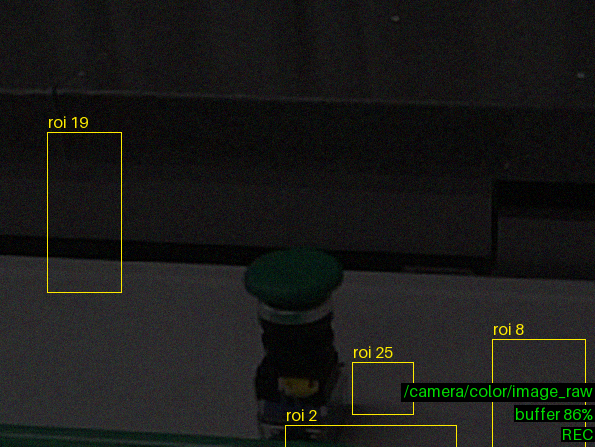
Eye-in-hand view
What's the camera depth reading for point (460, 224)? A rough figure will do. about 546 millimetres
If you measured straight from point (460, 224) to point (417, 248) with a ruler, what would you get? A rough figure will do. about 28 millimetres
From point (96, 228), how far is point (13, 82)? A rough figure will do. about 88 millimetres
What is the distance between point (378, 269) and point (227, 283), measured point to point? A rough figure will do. about 83 millimetres
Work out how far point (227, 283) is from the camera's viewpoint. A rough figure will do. about 559 millimetres
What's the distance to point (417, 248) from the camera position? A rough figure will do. about 558 millimetres
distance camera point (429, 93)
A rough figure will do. about 517 millimetres
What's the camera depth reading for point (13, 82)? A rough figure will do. about 566 millimetres
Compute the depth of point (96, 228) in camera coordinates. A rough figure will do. about 594 millimetres
